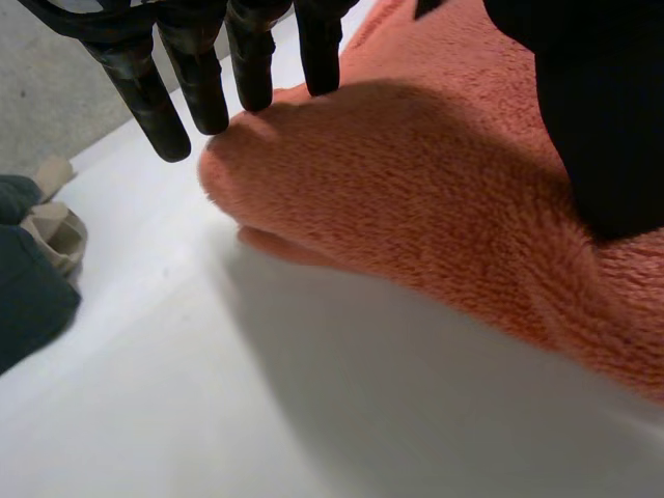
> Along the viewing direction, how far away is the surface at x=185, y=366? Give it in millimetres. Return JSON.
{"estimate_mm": 166}
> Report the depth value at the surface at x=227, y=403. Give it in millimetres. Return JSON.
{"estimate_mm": 148}
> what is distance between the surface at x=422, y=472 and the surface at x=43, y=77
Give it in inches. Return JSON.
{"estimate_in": 27.5}
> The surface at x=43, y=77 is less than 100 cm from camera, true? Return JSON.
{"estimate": true}
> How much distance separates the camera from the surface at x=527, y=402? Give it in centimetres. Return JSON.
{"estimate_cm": 11.7}
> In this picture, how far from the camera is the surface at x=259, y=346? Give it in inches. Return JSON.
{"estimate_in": 6.2}
